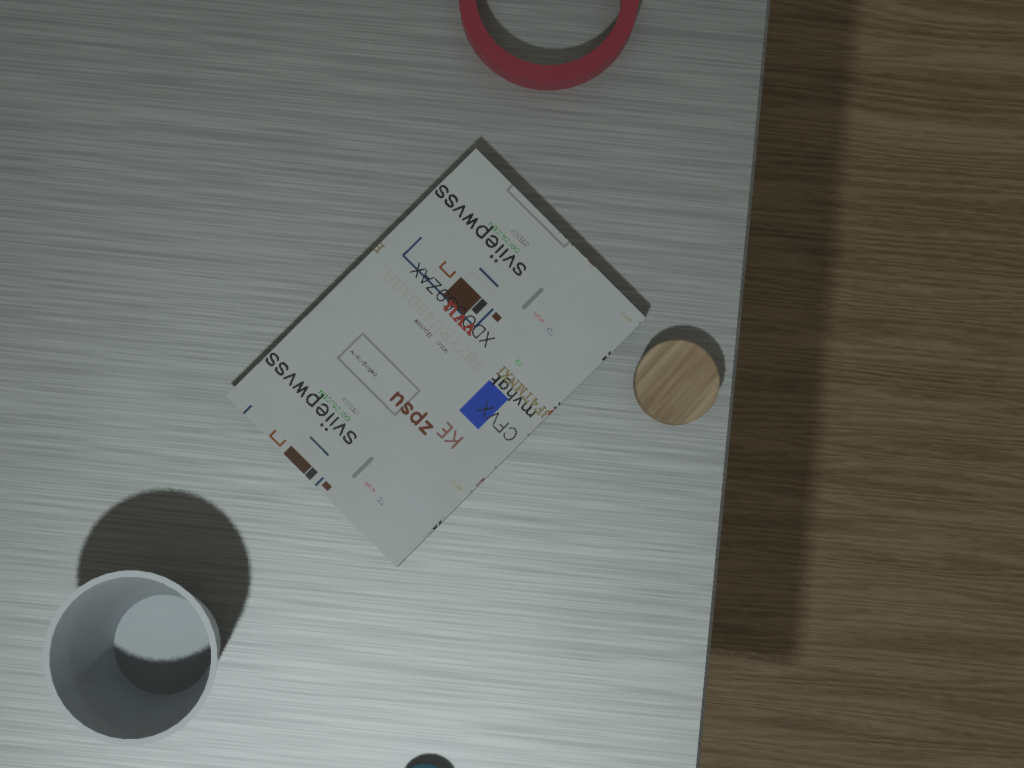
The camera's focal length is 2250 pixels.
**Question:** What's the depth of the surface at (x=587, y=470) in this frame? A rough figure will do. Don't use digits.
**Answer:** One hundred seventeen centimetres

**Question:** Camera-to-cylinder @ (x=676, y=382) range? A rough figure will do. Don't use digits.
**Answer:** One hundred fifteen centimetres

**Question:** Distance of the cylinder @ (x=676, y=382) relative to the book @ (x=436, y=357)? A rough figure will do. Don't use digits.
**Answer:** Twelve centimetres

**Question:** Which is farther out, the book @ (x=436, y=357) or the surface at (x=943, y=227)?
**Answer:** The surface at (x=943, y=227)

**Question:** Can you measure the surface at (x=538, y=245) to the surface at (x=587, y=470)? A rough figure will do. Don't use digits.
**Answer:** Twelve centimetres

**Question:** From this vantage point, how far off is the surface at (x=538, y=245)? A rough figure will do. Don't use digits.
**Answer:** One hundred sixteen centimetres

**Question:** How far is the surface at (x=943, y=227) from the surface at (x=525, y=694)? A rough figure will do. Don't use digits.
**Answer:** Eighty-one centimetres

